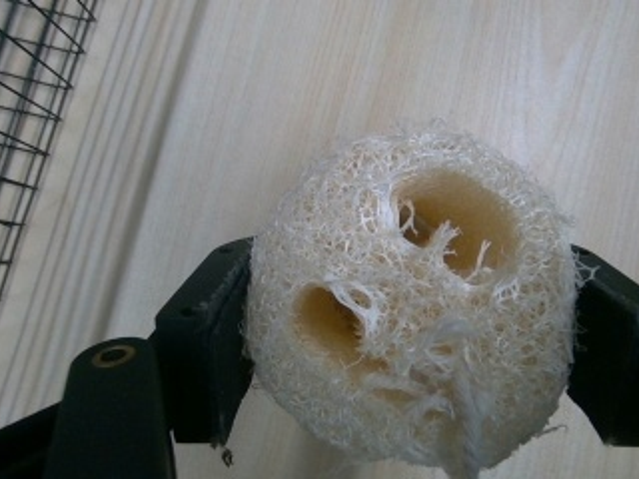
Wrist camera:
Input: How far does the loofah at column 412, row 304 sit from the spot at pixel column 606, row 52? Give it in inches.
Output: about 6.5 inches
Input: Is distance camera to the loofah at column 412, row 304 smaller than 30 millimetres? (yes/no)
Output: no
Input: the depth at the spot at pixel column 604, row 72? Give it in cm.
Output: about 16.5 centimetres
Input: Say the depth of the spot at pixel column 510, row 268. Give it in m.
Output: about 0.072 metres
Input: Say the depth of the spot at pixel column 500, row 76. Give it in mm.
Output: about 166 millimetres
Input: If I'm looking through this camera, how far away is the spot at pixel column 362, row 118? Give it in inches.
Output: about 6.5 inches
